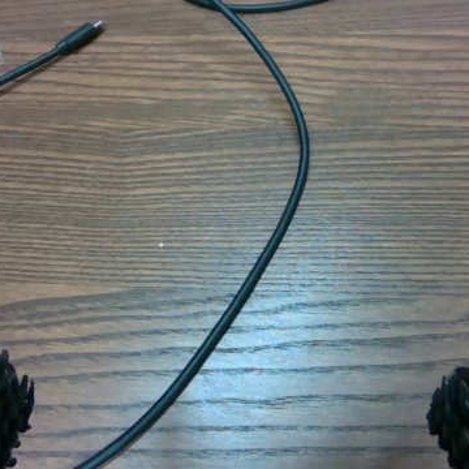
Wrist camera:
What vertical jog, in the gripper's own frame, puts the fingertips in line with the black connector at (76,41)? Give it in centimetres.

up 7.1

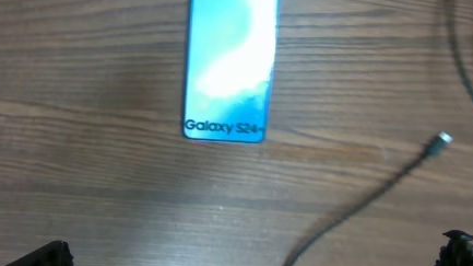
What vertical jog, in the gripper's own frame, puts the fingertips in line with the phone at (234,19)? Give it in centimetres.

up 2.7

